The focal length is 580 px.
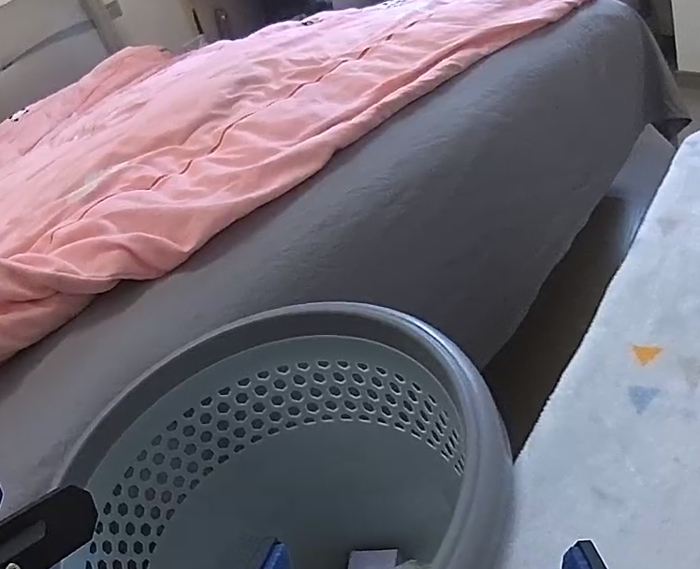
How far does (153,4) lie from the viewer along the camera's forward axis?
248.6 cm

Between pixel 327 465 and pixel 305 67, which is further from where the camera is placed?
pixel 305 67

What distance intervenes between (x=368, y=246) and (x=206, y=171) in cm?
17.5

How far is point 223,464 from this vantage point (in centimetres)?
38.9

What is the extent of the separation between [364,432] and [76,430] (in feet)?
0.65

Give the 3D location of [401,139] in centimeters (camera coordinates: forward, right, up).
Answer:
(54.8, 4.6, 14.2)

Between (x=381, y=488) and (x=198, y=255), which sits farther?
(x=198, y=255)

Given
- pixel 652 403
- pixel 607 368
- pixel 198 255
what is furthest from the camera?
pixel 198 255

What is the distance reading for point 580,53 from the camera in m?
0.76

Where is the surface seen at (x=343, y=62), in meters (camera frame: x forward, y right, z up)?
(0.687, -0.014, 0.281)

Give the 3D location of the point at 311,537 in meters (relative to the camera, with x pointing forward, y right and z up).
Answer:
(0.435, -0.035, -0.203)

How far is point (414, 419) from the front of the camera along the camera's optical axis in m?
0.34

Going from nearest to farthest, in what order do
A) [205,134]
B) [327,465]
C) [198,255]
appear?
[327,465] < [198,255] < [205,134]

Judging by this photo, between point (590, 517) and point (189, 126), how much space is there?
0.56 m

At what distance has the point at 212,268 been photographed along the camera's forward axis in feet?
1.42

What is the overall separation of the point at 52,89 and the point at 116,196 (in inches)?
74.90

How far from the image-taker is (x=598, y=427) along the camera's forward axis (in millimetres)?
230

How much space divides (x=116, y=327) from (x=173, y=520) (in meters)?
0.15

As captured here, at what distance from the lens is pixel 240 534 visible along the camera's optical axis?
15.71 inches

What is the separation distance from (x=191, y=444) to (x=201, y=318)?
88 mm

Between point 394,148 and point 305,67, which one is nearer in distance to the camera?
point 394,148

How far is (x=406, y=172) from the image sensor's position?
52.3 cm

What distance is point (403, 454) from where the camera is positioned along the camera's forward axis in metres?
0.37
